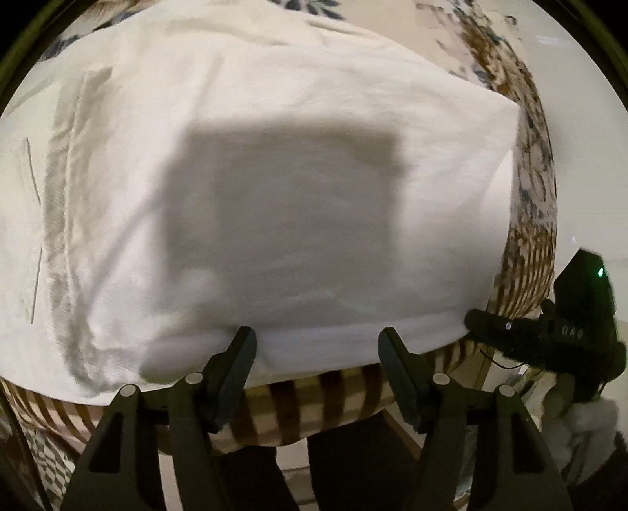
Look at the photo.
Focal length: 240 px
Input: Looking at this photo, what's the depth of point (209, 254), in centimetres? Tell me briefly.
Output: 10.3 cm, roughly.
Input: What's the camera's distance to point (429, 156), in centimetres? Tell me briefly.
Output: 12.4 cm, roughly.
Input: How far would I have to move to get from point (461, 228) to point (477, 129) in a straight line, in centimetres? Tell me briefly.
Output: It comes to 8.1 cm.
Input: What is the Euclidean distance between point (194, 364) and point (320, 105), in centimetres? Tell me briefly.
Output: About 14.9 cm apart.
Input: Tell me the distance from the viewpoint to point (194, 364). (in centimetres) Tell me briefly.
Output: The camera is 11.5 cm from point (194, 364).
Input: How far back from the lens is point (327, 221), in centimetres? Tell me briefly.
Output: It's roughly 11.7 cm from the lens.
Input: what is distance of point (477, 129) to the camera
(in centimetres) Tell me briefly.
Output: It's 12.8 cm away.
